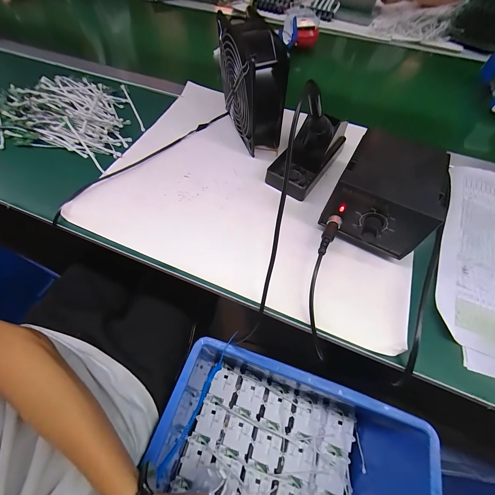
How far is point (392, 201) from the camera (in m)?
0.263
